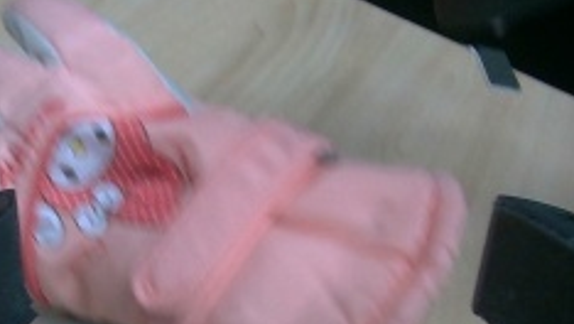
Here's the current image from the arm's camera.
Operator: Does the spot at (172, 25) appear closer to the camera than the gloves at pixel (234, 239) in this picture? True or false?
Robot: False
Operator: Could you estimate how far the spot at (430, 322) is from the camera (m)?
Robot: 0.250
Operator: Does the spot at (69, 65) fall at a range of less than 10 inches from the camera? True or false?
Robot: True
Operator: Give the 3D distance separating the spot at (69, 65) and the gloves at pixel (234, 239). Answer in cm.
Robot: 8.5
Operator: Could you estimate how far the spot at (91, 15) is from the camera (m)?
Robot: 0.189
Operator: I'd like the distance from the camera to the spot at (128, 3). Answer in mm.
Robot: 360
